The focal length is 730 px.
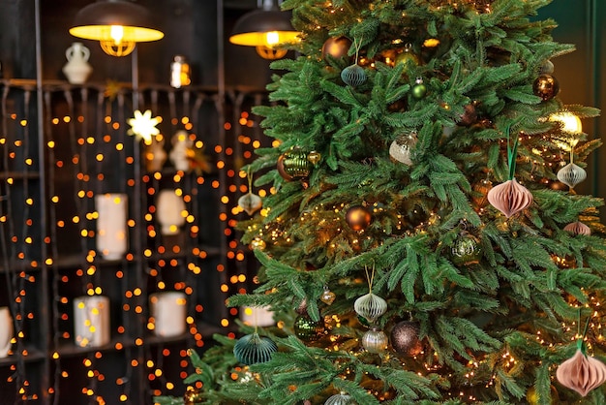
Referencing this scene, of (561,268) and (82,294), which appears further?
(82,294)

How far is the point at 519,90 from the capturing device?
68.2 inches

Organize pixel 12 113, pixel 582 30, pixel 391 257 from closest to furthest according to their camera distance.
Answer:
pixel 391 257 → pixel 582 30 → pixel 12 113

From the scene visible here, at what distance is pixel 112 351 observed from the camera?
3490mm

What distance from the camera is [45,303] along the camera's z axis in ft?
10.5

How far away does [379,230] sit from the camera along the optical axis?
184 centimetres

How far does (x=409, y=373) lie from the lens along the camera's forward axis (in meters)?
1.64

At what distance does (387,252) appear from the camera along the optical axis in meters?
1.69

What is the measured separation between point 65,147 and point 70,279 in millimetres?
624

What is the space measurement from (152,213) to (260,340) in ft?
6.01

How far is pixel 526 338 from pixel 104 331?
7.29ft

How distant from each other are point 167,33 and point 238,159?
2.40ft

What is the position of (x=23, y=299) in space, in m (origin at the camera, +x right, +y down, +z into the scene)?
(-1.26, 0.44, 3.29)

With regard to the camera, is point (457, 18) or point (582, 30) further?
point (582, 30)

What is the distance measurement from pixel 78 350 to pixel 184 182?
95cm

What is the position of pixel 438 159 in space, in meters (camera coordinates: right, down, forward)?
(0.32, -0.10, 1.71)

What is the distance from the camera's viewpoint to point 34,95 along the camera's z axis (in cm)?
329

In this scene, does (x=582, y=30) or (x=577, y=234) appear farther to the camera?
(x=582, y=30)

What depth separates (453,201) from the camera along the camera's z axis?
5.54 ft

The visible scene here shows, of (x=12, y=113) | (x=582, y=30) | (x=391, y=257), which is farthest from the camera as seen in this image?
(x=12, y=113)

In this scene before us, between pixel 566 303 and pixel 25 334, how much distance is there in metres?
2.53

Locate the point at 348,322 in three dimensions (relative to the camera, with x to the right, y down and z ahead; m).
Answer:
(0.12, 0.33, 2.02)

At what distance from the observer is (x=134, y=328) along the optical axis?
3477mm
